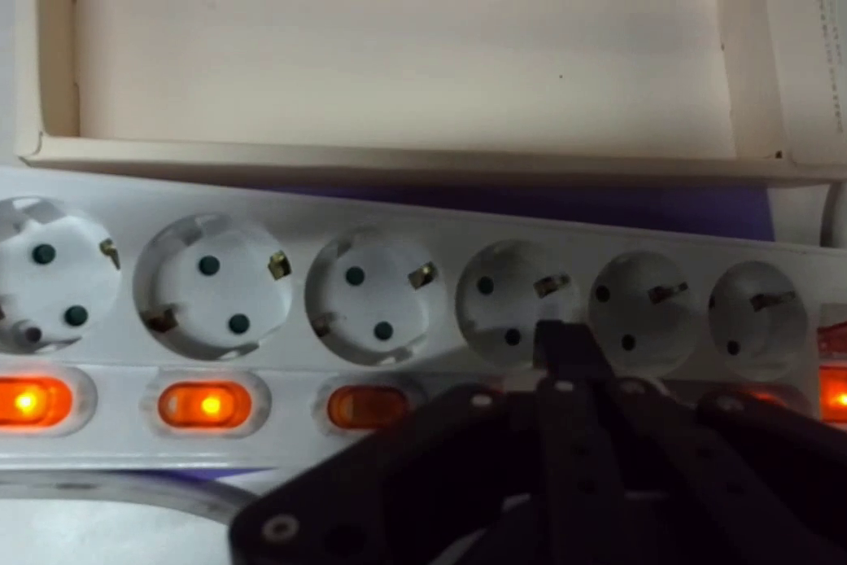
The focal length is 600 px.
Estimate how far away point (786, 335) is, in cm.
20.2
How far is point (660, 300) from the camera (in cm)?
19.1
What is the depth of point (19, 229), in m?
0.152
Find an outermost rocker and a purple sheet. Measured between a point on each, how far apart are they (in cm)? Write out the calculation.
Outermost rocker: pixel (19, 400), depth ≈ 14.2 cm
Purple sheet: pixel (626, 208), depth ≈ 23.3 cm
Offset across the image ≈ 18.0 cm
Depth offset = 23.3 - 14.2 = 9.1 cm
Total distance = sqrt(offset across the image^2 + depth offset^2) = sqrt(18.0^2 + 9.1^2) = 20.2 cm
